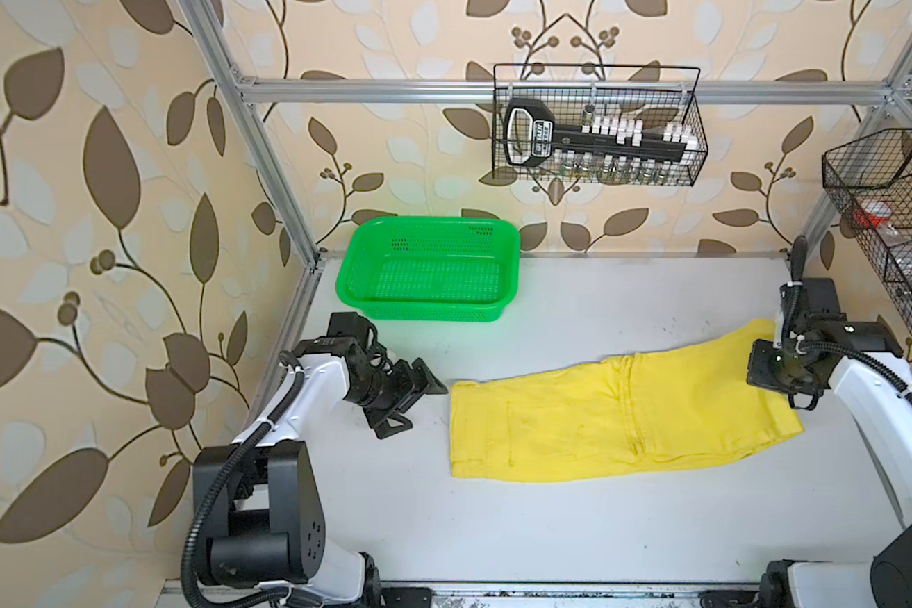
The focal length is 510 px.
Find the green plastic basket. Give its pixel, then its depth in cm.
(396, 267), 120.5 cm
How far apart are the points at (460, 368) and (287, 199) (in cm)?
53.3
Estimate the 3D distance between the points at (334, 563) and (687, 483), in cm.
60.8
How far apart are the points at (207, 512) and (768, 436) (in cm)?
79.1
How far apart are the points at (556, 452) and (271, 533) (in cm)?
53.6
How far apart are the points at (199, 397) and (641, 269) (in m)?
0.927
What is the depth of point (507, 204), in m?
1.146
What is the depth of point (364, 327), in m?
0.769
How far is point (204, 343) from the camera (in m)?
0.875
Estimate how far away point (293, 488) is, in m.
0.444
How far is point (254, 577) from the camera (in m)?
0.445
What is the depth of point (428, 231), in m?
1.181
